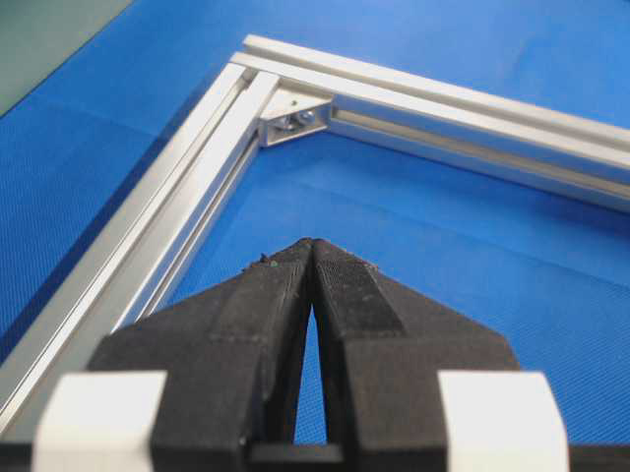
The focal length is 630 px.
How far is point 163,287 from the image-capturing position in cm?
21.1

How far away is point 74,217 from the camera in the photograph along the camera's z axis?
249 mm

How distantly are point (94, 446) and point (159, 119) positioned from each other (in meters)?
0.25

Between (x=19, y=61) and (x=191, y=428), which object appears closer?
(x=191, y=428)

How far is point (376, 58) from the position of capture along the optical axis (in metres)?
0.34

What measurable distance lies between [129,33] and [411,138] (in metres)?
0.17

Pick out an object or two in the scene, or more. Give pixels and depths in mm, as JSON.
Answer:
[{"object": "silver corner bracket", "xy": [296, 118], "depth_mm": 278}]

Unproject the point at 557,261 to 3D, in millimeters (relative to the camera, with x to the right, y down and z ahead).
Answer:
(103, 12, 253)

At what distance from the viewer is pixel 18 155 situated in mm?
270

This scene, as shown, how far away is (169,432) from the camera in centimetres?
6.1

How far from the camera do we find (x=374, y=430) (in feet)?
0.20

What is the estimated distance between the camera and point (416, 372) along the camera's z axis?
0.07m

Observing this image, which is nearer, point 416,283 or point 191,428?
point 191,428

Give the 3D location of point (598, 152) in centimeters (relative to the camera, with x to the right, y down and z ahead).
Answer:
(12.4, -3.3, 26.4)

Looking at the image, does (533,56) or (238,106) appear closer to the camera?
(238,106)

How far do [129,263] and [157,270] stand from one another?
0.01m

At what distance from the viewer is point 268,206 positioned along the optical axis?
26.0 centimetres

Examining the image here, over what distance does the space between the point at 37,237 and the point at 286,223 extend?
3.81 inches
